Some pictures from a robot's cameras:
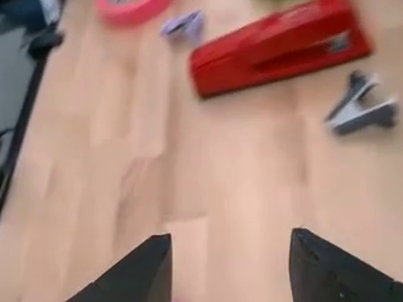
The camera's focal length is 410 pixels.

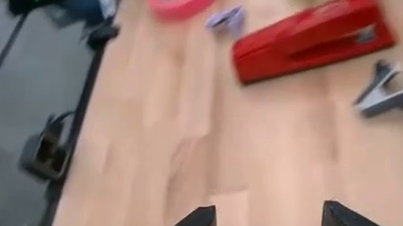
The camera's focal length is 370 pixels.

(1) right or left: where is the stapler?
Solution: right
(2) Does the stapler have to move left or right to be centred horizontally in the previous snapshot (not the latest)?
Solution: left
